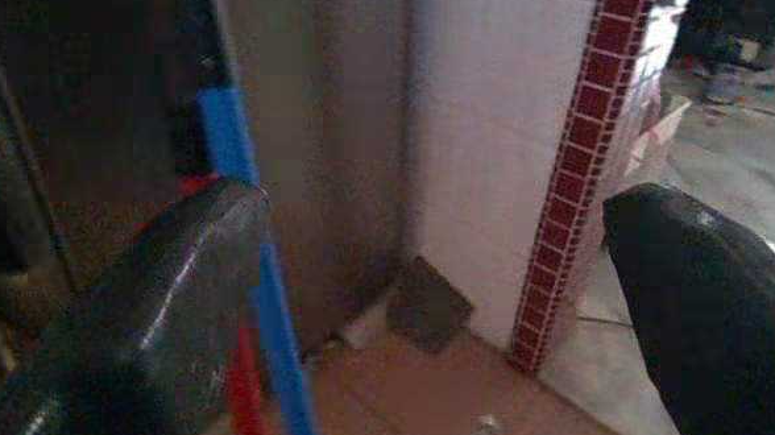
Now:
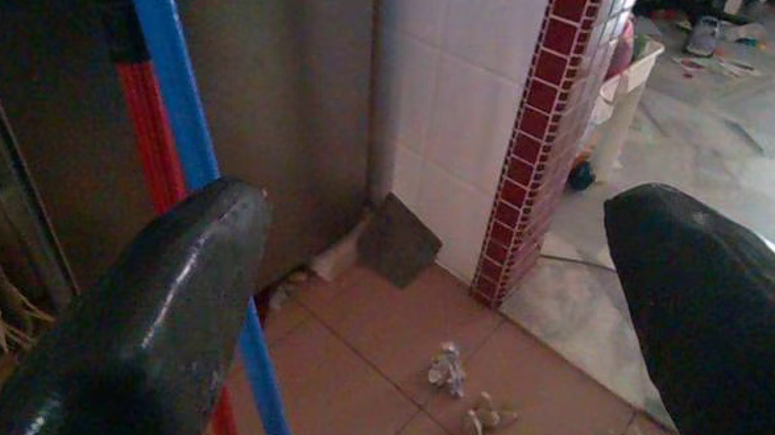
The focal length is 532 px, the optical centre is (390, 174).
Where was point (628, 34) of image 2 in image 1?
[655, 92]
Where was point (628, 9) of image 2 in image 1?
[659, 71]
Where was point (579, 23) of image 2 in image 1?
[613, 89]
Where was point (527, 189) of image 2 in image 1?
[564, 253]
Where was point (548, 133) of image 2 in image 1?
[584, 197]
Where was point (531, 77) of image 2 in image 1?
[565, 141]
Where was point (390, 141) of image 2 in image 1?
[419, 204]
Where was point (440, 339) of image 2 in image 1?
[478, 411]
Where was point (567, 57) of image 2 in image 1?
[601, 122]
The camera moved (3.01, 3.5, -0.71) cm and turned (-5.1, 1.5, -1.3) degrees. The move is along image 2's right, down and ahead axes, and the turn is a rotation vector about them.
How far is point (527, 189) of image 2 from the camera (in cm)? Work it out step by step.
Match in image 1: (564, 253)
Lens distortion: small
Without the rotation = (564, 253) rotated by (5.1, -1.5, 1.3) degrees = (546, 208)
Disparity in x = 546 − 527 = 19 px
Pixels from centre = 546 − 390 = 156 px
Depth = (focal length × move right − pixels from centre × move ahead) / disparity = (532 × 3.01 − 156 × (-0.71)) / 19 = (1601.32 − (-110.76)) / 19 = 1712.08 / 19 = 90.1 cm
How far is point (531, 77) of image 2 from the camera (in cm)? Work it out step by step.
Match in image 1: (565, 141)
Lens distortion: small
Without the rotation = (565, 141) rotated by (5.1, -1.5, 1.3) degrees = (552, 97)
Disparity in x = 552 − 531 = 21 px
Pixels from centre = 552 − 390 = 162 px
Depth = (focal length × move right − pixels from centre × move ahead) / disparity = (532 × 3.01 − 162 × (-0.71)) / 21 = (1601.32 − (-115.02)) / 21 = 1716.34 / 21 = 81.7 cm
